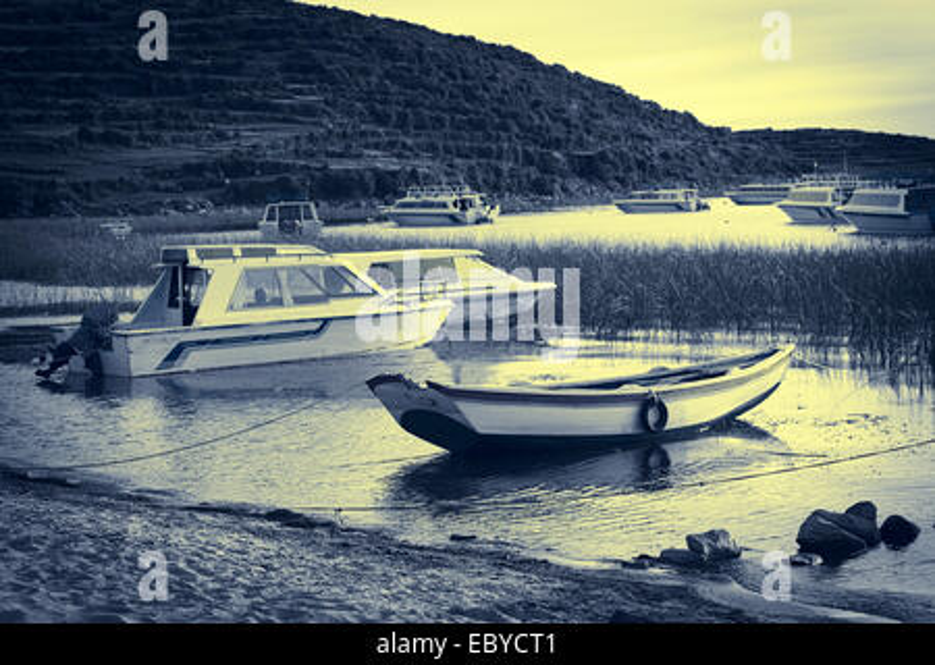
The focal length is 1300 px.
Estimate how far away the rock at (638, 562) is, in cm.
1043.8
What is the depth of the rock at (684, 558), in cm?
1046.1
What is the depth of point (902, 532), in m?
11.19
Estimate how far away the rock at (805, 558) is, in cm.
1060.2
